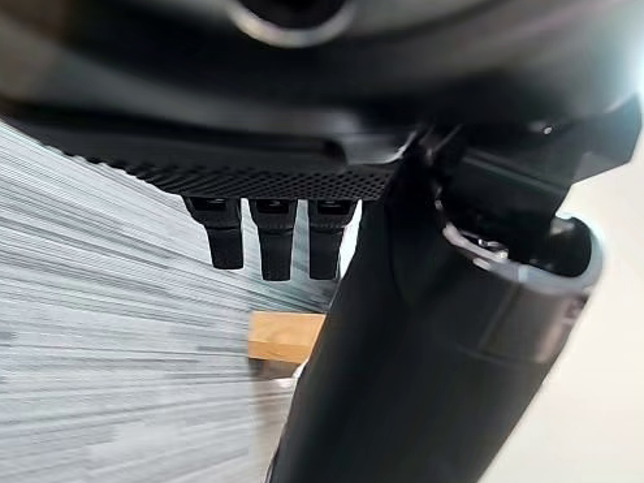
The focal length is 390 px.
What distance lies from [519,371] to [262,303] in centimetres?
105.1

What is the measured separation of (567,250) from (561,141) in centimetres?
1.6

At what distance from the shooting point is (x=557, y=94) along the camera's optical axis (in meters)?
0.055

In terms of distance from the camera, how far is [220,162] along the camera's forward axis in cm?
6.7

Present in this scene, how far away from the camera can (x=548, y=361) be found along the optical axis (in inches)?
2.45

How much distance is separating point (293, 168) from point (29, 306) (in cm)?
70.1

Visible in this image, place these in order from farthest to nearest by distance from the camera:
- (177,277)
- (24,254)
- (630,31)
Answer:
(177,277), (24,254), (630,31)

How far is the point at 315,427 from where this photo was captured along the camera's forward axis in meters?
0.073

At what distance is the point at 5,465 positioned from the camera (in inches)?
21.60

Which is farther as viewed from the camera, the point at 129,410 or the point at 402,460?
the point at 129,410

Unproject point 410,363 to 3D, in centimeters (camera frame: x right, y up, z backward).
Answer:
(1.4, -1.9, -6.2)

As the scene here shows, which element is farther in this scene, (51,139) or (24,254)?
(24,254)

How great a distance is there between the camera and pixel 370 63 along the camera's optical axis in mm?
54

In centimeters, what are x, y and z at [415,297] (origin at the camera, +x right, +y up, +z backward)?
(1.4, -0.9, -6.1)

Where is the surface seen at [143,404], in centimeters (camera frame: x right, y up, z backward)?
(-36.1, -32.9, -76.2)

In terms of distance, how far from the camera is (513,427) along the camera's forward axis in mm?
67

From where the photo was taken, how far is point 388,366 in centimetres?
6.4

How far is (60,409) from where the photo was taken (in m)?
0.627

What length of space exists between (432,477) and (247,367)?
102.6cm

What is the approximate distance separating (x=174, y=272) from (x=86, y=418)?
0.320 meters

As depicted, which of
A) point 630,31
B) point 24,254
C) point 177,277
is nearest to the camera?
point 630,31

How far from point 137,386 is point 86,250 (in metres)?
0.284

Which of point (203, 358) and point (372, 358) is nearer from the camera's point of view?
point (372, 358)
